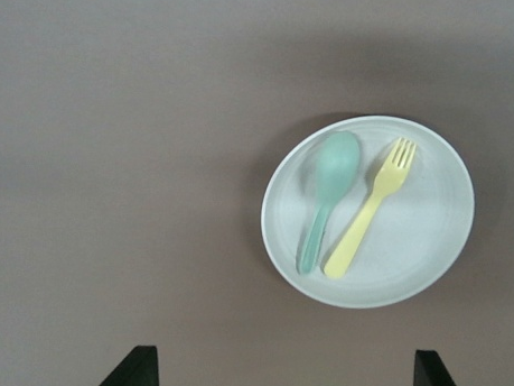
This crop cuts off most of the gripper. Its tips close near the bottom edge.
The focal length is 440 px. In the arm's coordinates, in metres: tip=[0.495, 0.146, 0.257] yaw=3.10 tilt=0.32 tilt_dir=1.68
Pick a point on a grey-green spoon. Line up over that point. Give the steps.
Grey-green spoon: pixel (327, 199)
Spot straight below the gripper: (288, 170)
Gap right in the picture: about 0.035 m
Gap up in the picture: about -0.029 m
Picture right, in the arm's axes = (cos(yaw), sin(yaw)) = (cos(3.10), sin(3.10)) = (-0.999, 0.042)
Picture up, in the arm's axes = (-sin(yaw), cos(yaw)) = (-0.042, -0.999)
Move = gap right * picture right + gap up * picture up = 0.035 * (-0.999, 0.042) + (-0.029) * (-0.042, -0.999) = (-0.034, 0.030) m
Target = tip + move = (0.495, 0.146) + (-0.034, 0.030) = (0.461, 0.176) m
Length of the move = sqrt((-0.034)^2 + 0.030^2) = 0.045 m
Lined up before moving (within 0.02 m)? 0.045 >= 0.02, so no
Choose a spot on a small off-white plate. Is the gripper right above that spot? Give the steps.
Small off-white plate: pixel (423, 233)
Spot straight below the gripper: (288, 170)
Gap right in the picture: about 0.135 m
Gap up in the picture: about -0.077 m
Picture right, in the arm's axes = (cos(yaw), sin(yaw)) = (cos(3.10), sin(3.10)) = (-0.999, 0.042)
Picture up, in the arm's axes = (-sin(yaw), cos(yaw)) = (-0.042, -0.999)
Move = gap right * picture right + gap up * picture up = 0.135 * (-0.999, 0.042) + (-0.077) * (-0.042, -0.999) = (-0.132, 0.083) m
Target = tip + move = (0.495, 0.146) + (-0.132, 0.083) = (0.363, 0.229) m
Length of the move = sqrt((-0.132)^2 + 0.083^2) = 0.156 m
Lined up (within 0.02 m)? 0.156 >= 0.02, so no
